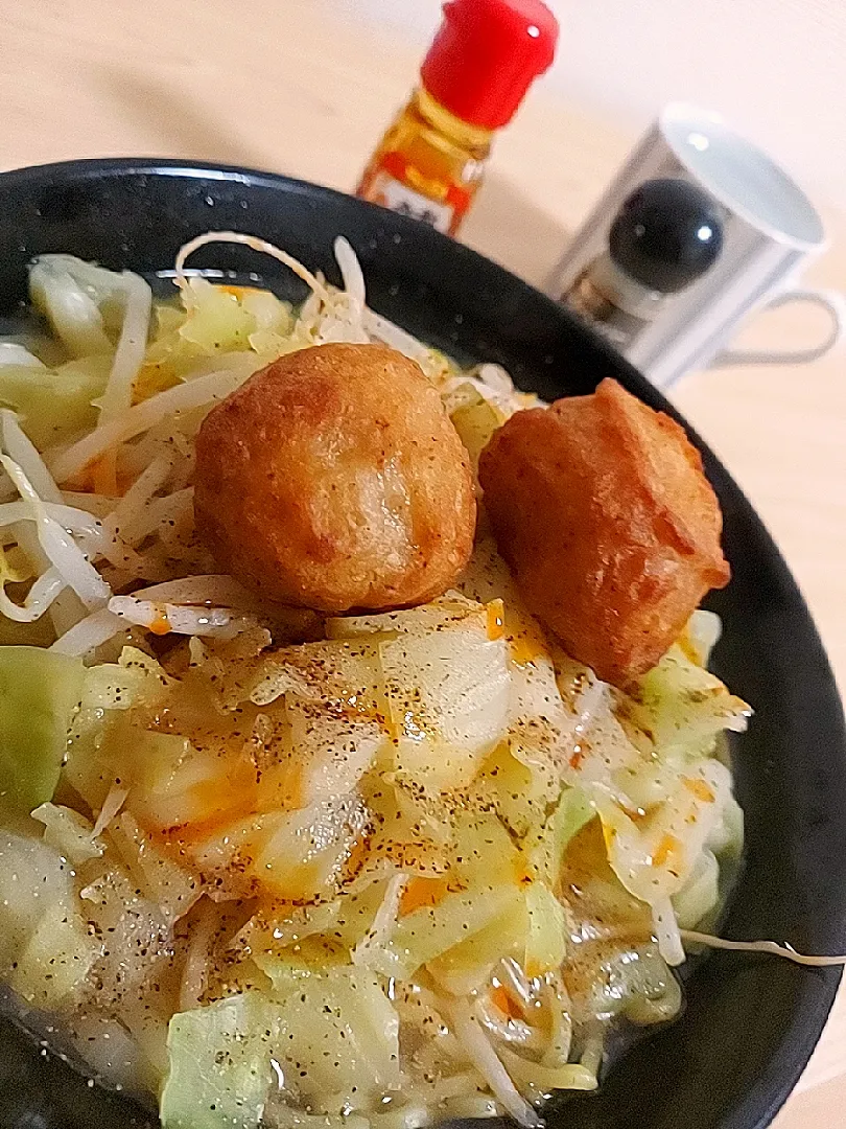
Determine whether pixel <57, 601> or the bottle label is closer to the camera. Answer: pixel <57, 601>
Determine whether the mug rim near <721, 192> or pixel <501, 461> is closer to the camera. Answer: pixel <501, 461>
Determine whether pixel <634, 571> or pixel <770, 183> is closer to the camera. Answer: pixel <634, 571>
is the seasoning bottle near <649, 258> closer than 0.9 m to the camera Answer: yes
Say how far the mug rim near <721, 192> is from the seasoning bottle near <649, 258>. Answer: ~0.052 m
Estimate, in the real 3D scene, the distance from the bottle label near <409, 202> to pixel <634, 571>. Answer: ~0.191 m
